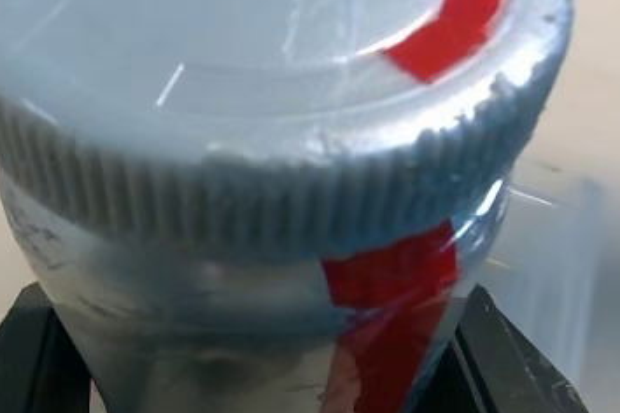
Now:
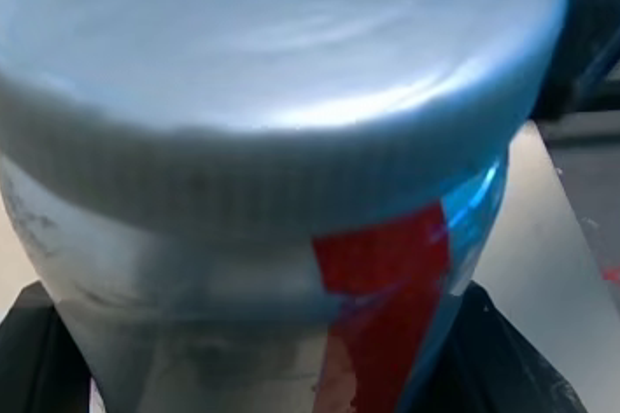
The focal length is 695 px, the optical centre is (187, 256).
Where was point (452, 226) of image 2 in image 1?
on the gripper
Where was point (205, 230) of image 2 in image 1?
moved
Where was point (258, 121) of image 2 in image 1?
moved
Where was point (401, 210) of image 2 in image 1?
on the gripper
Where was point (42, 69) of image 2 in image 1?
moved
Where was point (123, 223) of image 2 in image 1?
moved
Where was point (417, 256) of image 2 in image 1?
on the gripper
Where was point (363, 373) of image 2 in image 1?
on the gripper
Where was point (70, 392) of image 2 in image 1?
on the gripper
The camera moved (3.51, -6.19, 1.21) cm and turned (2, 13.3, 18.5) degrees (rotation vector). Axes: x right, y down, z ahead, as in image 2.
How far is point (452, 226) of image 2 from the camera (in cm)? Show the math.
Match in image 1: it moves with the camera, so can't triangulate
Depth ≈ 6.9 cm
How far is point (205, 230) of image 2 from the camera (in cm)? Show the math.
Match in image 1: it moved, so can't triangulate
Depth ≈ 6.3 cm
